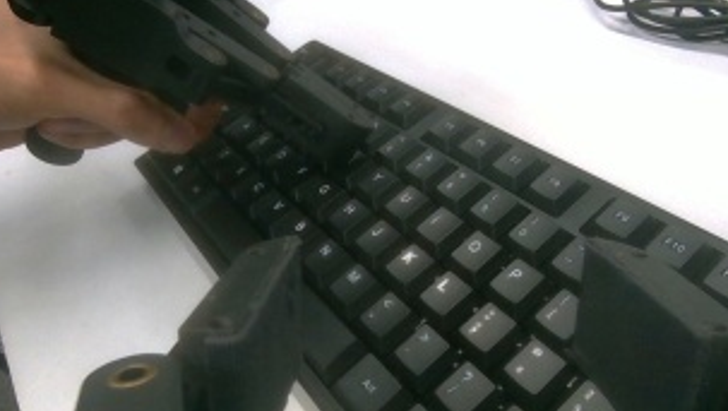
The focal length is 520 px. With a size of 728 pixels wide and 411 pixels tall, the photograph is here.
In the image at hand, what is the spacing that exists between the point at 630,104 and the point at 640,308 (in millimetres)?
194

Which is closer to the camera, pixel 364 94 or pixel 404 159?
pixel 404 159

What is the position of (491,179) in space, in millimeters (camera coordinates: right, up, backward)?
(51, 10, -206)

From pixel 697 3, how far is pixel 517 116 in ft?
0.35

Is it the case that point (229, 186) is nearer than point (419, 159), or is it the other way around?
point (419, 159)

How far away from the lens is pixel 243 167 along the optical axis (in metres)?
0.26

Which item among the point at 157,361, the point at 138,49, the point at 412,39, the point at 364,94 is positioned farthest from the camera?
the point at 412,39

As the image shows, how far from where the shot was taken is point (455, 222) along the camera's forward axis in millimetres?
191

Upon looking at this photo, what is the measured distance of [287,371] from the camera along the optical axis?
0.09m

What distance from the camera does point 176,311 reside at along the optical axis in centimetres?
23.0

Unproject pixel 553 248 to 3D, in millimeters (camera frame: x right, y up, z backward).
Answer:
(65, -15, -173)

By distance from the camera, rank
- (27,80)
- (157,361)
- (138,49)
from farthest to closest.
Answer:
1. (27,80)
2. (138,49)
3. (157,361)

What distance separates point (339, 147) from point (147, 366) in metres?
0.17

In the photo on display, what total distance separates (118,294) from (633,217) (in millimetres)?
221

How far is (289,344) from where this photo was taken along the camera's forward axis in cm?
8.8

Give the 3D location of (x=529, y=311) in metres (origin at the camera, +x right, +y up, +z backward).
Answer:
(0.053, -0.033, -0.161)

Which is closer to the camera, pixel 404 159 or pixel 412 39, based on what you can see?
pixel 404 159

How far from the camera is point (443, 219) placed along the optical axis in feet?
0.63

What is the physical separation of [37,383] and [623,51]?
31.8 centimetres

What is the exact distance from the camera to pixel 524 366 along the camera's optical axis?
0.15 meters

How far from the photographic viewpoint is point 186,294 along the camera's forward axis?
23.5 cm

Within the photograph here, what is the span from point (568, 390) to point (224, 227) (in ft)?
0.51

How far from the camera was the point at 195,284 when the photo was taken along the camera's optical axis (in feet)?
0.78
